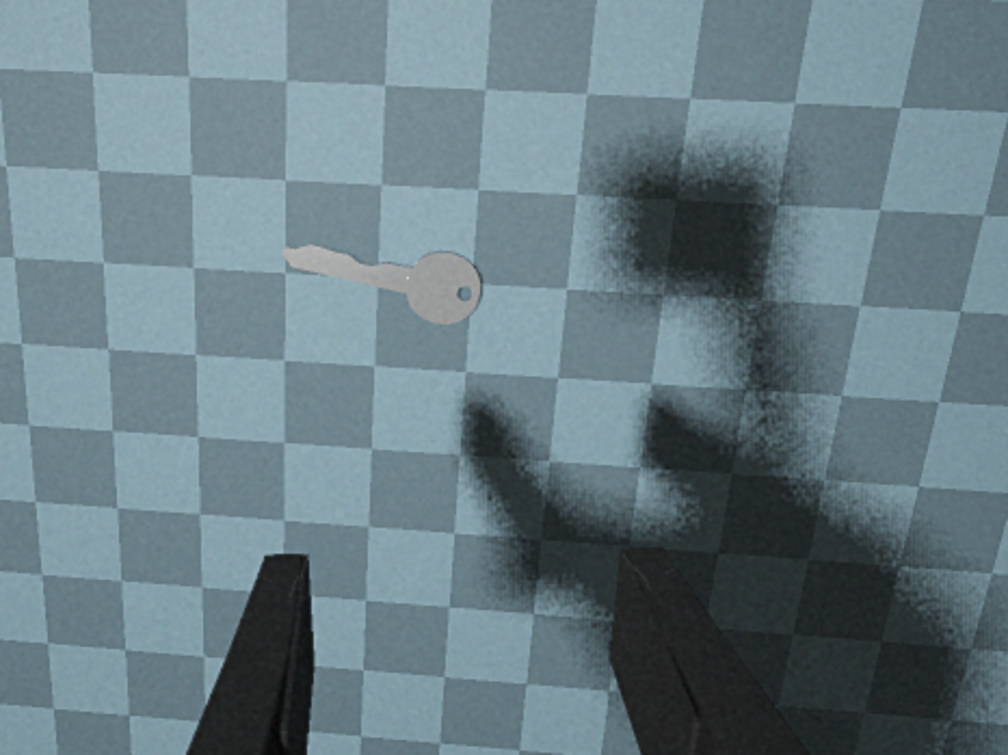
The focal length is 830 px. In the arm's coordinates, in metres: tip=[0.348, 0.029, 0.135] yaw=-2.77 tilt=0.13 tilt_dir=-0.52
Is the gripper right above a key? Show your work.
Key: pixel (416, 282)
Spot straight below the gripper: (457, 334)
Gap right in the picture ~ -0.010 m
Gap up in the picture ~ 0.016 m
Picture right, in the arm's axes = (cos(yaw), sin(yaw)) = (cos(-2.77), sin(-2.77)) = (-0.932, -0.363)
Picture up, in the arm's axes = (-sin(yaw), cos(yaw)) = (0.363, -0.932)
Move = gap right * picture right + gap up * picture up = -0.010 * (-0.932, -0.363) + 0.016 * (0.363, -0.932) = (0.015, -0.011) m
New position = tip + move = (0.348, 0.029) + (0.015, -0.011) = (0.363, 0.018) m
Distance to move = sqrt(0.015**2 + (-0.011)**2) = 0.019 m
Lined up (within 0.02 m)? 0.019 < 0.02, so yes
